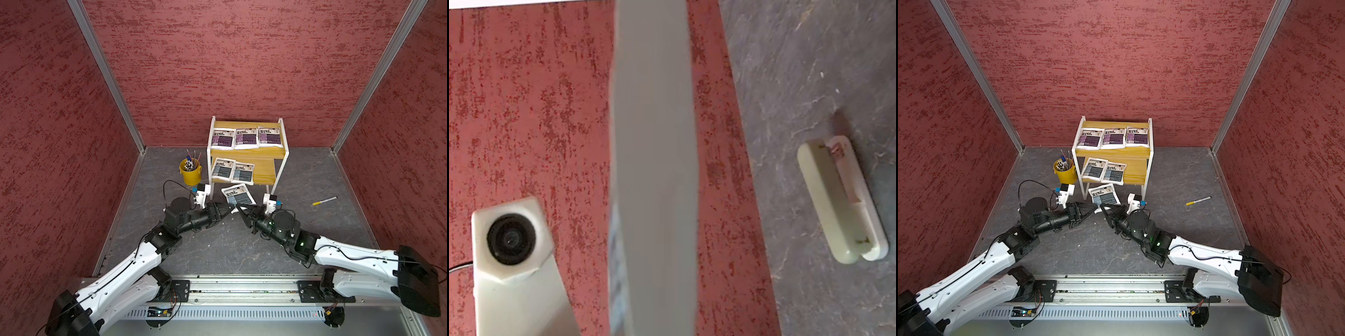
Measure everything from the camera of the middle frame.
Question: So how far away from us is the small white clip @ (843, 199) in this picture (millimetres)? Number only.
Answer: 372

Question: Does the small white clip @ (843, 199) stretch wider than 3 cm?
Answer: Yes

